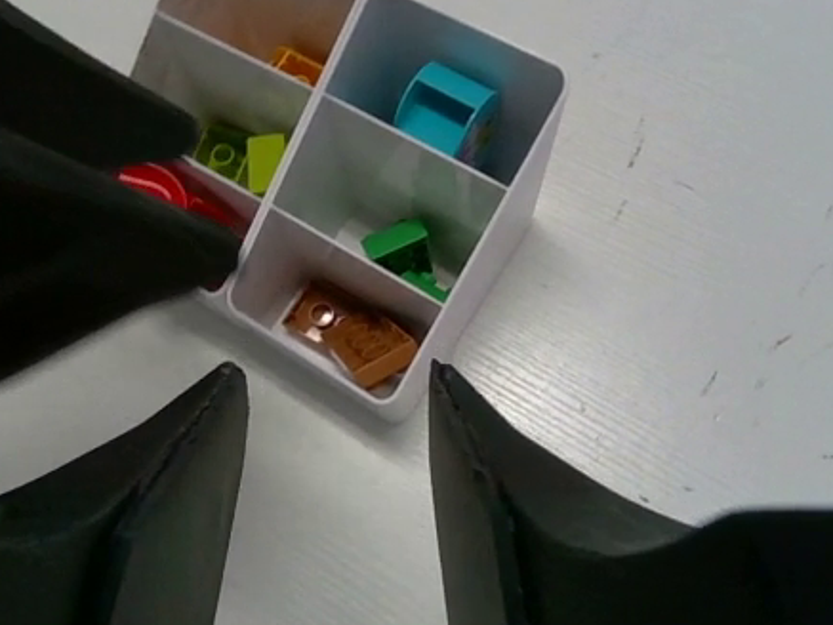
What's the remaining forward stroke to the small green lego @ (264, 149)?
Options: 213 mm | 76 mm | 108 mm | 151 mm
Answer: 213 mm
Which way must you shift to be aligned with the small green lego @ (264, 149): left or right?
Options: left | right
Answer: left
